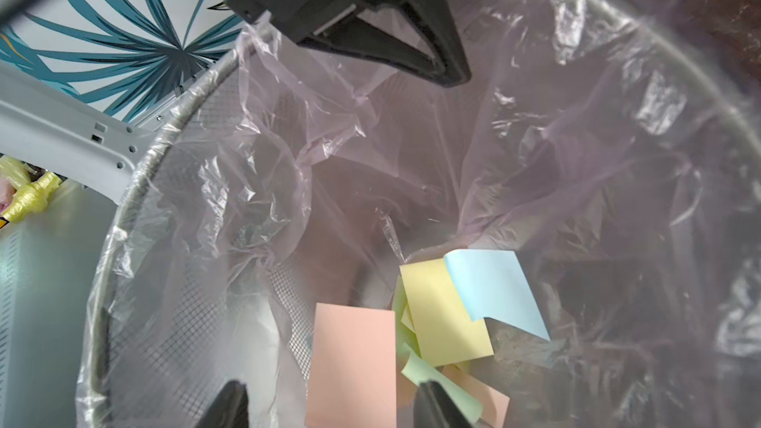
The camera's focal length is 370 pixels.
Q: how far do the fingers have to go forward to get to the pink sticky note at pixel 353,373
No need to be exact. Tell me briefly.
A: About 9 cm, forward only.
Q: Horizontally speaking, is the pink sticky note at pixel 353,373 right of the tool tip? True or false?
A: True.
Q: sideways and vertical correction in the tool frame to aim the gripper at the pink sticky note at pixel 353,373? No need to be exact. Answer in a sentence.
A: Move 1 cm to the right and 10 cm down.
